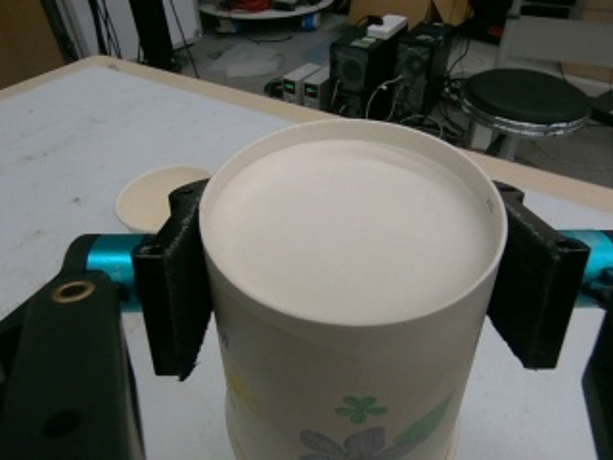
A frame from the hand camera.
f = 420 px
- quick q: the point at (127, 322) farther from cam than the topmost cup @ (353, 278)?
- yes
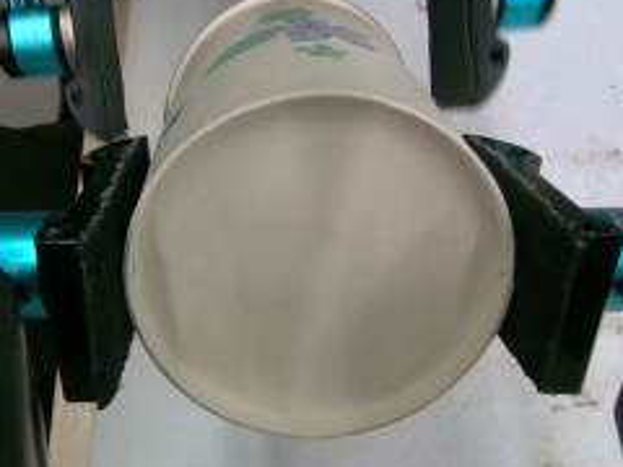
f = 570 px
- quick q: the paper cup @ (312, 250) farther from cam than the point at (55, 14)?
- no
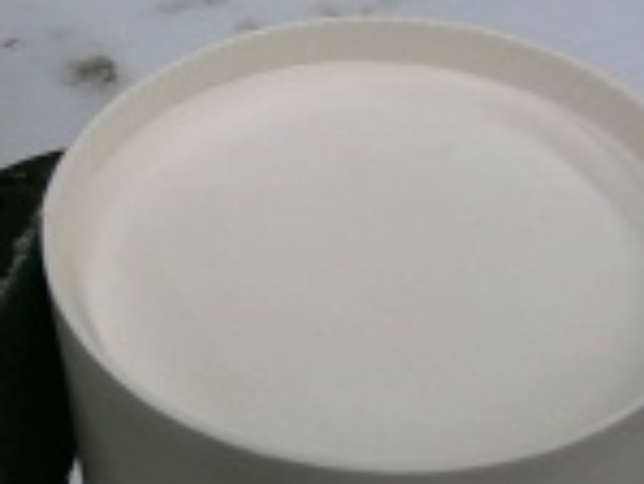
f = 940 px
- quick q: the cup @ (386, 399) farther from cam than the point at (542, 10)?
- no
